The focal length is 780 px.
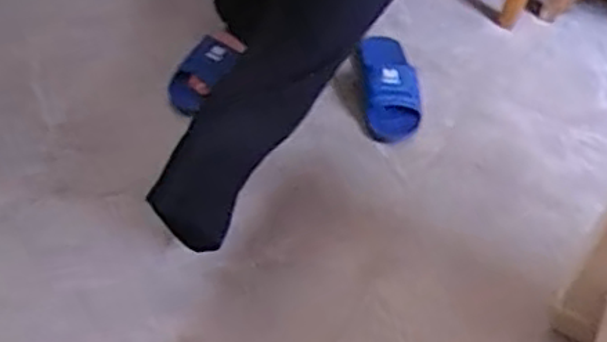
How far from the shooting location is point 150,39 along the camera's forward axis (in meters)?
1.333

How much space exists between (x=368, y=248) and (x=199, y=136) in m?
0.321

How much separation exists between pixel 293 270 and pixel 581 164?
0.559 m

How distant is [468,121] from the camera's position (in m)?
1.401

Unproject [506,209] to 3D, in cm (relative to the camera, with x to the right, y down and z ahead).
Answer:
(34.2, 6.5, 132.0)

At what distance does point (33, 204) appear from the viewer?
3.733 feet

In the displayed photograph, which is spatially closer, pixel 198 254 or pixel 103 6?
pixel 198 254

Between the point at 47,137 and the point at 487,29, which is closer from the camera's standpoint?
the point at 47,137

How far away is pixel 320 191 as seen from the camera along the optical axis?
1.231 meters

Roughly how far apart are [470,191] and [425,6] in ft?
1.329

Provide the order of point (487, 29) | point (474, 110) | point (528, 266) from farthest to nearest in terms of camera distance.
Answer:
point (487, 29)
point (474, 110)
point (528, 266)

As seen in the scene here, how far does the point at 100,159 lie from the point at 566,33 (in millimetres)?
945

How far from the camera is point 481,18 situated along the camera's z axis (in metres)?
1.568

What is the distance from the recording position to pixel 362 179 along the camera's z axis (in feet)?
4.241

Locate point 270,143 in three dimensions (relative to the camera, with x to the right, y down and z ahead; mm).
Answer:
(-47, -39, 1109)

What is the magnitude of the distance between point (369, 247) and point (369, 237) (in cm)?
2.1

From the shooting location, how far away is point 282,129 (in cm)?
110.5

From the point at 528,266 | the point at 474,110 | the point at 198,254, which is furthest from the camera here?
the point at 474,110

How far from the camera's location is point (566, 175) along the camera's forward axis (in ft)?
4.402

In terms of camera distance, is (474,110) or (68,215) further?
(474,110)

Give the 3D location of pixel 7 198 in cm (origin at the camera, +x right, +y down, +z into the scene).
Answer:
(-43.1, 4.0, 112.9)

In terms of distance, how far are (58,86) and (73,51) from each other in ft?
0.210

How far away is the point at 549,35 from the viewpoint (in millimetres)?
1564
